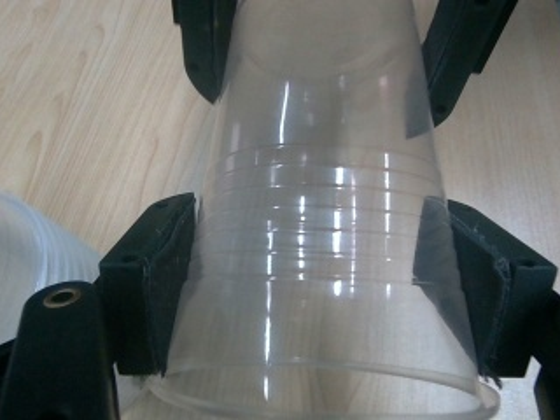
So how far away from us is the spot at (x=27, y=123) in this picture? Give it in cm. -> 27.3 centimeters.
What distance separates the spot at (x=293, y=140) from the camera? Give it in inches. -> 3.1 inches.
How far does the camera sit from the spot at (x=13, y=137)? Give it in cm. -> 26.7 centimeters.
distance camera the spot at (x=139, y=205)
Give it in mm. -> 225 millimeters.
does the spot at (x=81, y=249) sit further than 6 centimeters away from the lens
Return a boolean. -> True
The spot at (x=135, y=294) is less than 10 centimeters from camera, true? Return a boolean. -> True
